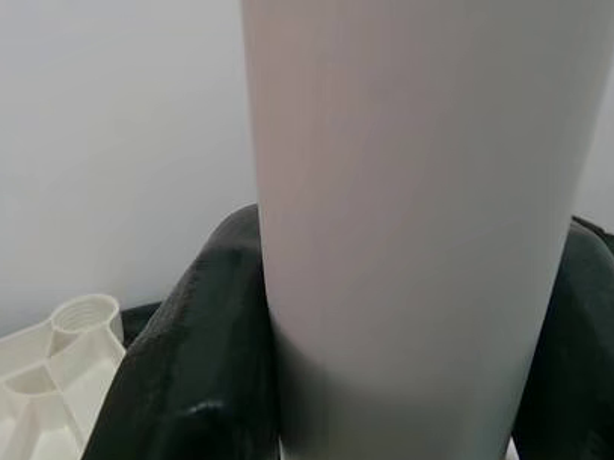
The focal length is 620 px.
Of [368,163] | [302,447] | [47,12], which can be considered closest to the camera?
[368,163]

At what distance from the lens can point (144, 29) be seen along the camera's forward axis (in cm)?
47.5

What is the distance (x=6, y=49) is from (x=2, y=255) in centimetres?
16.0

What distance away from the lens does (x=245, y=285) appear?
6.8 centimetres

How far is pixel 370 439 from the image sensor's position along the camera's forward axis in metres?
0.068

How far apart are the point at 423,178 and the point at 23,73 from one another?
473 mm

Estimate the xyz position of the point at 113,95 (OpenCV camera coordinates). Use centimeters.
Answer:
(-15.5, -10.8, 48.6)

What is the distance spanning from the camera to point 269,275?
0.218ft

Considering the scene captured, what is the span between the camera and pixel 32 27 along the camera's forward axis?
0.445 metres

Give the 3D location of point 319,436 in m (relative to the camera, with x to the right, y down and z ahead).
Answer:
(0.001, 0.024, 0.072)

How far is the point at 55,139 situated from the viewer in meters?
0.480

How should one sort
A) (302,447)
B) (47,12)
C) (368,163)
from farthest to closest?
(47,12), (302,447), (368,163)

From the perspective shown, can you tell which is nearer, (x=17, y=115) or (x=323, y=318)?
(x=323, y=318)

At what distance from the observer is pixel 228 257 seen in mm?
72

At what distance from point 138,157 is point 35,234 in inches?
3.96

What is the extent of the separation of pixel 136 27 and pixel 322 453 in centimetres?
46.1

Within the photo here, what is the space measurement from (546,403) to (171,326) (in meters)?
0.041

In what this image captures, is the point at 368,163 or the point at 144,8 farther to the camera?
the point at 144,8

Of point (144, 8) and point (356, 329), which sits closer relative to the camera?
point (356, 329)

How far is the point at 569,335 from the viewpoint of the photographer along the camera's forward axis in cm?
6.3

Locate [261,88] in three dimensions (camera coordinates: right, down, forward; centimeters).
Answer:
(-0.4, -1.4, 5.8)

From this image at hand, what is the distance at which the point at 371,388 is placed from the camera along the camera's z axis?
0.064m

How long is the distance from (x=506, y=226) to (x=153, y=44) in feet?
1.555
